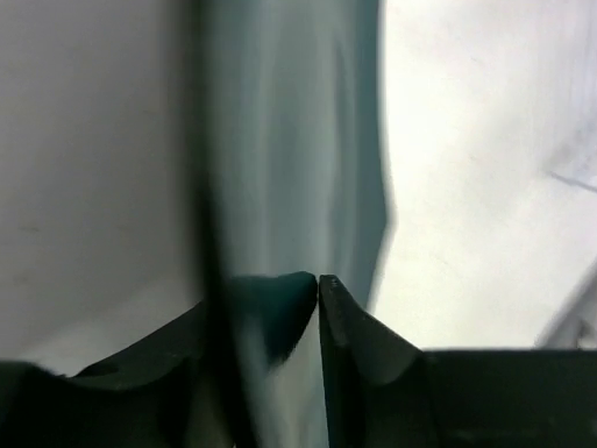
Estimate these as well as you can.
1. If I'm looking through this camera, how far away is the spot at [164, 257] (centimeters)?
17.1 centimetres
2. Which of the plate at pixel [285, 122] and the spot at [109, 230] is at the greater distance from the camera?
The plate at pixel [285, 122]
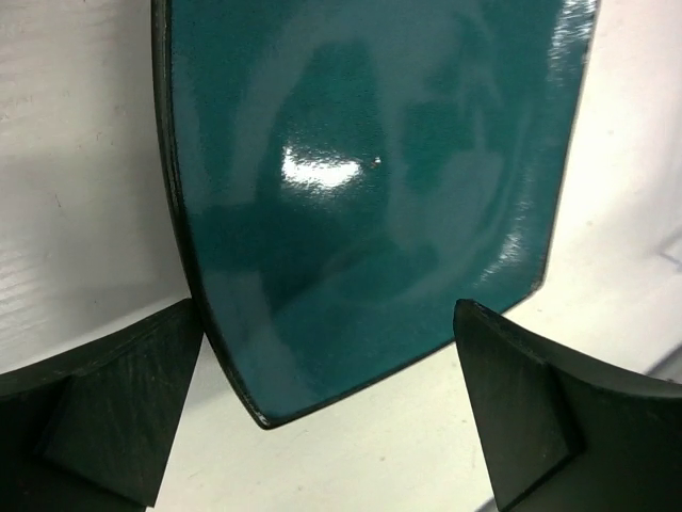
3. If I'm looking through this camera, how far away is the top plate at pixel [362, 192] (centimeters)?
17.2 centimetres
4. Which of the spot at [606, 65] and the spot at [494, 147] is at the greater distance from the camera?
The spot at [606, 65]
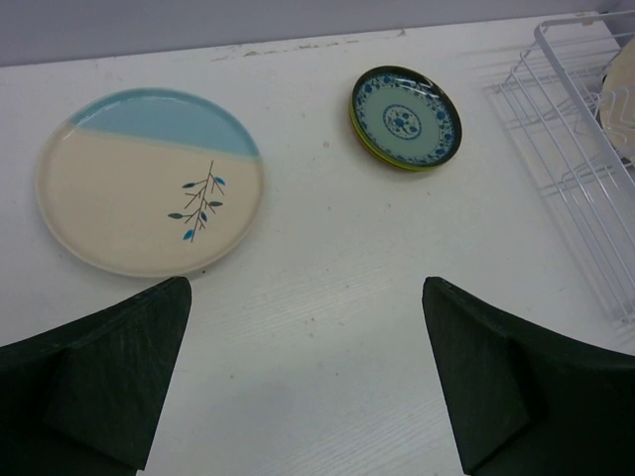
5. If I'm looking through this camera, how far away is the spot at [29, 96] (centimeters)?
39.0 centimetres
6. Which of the teal-patterned plate at pixel [406, 118] and the spot at [156, 412] is at the greater distance from the camera?
The teal-patterned plate at pixel [406, 118]
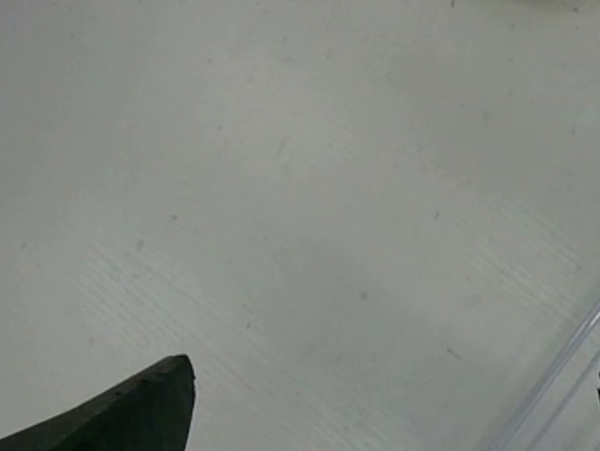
7. If I'm looking through this camera, how far away is the spot at [150, 196] (centimeters)?
44.2 centimetres
8. Which of the spot at [580, 49] and the spot at [19, 165] is at the greater distance from the camera?
The spot at [19, 165]
